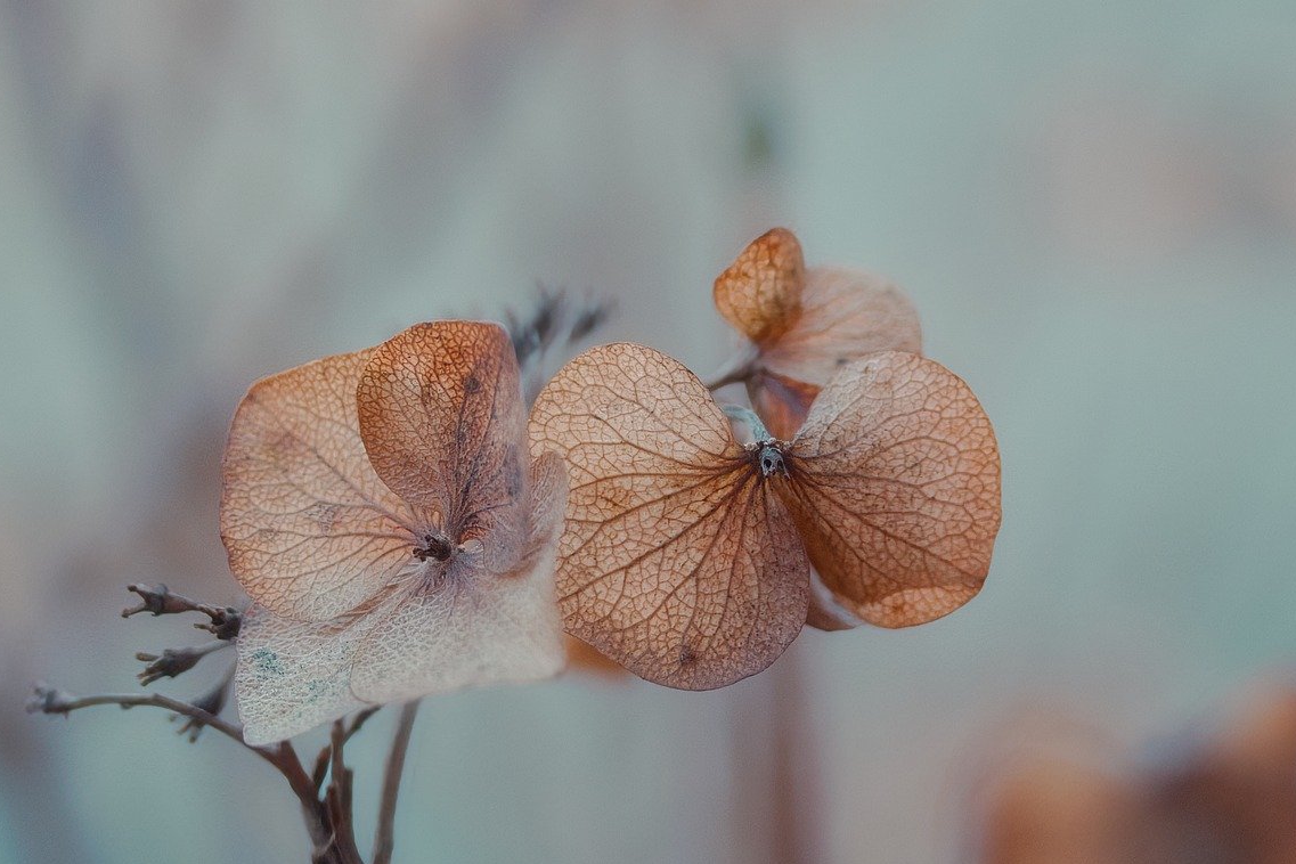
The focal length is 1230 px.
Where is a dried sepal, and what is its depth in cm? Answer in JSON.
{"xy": [434, 537], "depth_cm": 8.9}
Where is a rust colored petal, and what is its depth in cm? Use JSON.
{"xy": [667, 523], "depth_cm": 8.6}
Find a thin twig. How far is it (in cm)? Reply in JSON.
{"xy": [154, 700], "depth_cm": 8.1}
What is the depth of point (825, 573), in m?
0.091
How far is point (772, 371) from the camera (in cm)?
10.4
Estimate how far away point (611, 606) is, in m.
0.085
